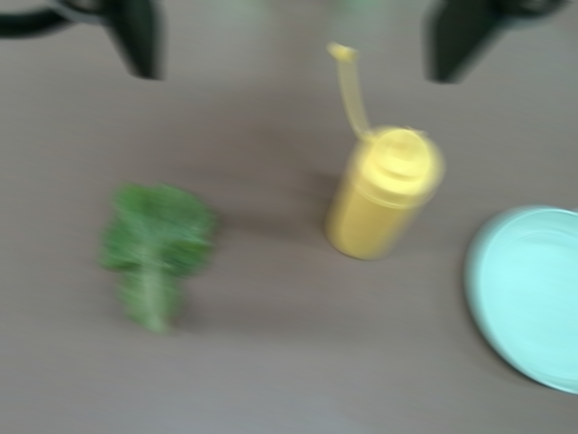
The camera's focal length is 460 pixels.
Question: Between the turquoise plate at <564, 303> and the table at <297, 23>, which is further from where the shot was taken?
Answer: The table

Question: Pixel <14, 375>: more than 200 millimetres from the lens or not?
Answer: Yes

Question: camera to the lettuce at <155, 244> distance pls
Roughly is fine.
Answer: 480 millimetres

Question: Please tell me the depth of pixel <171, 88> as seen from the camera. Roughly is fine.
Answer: 581 millimetres

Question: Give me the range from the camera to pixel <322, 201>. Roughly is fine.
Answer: 538 millimetres

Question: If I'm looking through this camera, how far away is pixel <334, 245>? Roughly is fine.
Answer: 516 millimetres

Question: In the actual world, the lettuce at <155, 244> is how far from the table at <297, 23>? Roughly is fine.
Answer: 369 millimetres

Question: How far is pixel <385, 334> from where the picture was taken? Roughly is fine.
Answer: 482 millimetres

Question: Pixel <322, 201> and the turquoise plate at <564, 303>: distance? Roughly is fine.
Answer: 285 millimetres

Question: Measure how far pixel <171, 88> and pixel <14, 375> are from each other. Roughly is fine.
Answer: 375 millimetres

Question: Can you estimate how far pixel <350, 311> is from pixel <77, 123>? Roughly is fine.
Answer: 392 millimetres

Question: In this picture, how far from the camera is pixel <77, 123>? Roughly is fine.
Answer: 549 millimetres

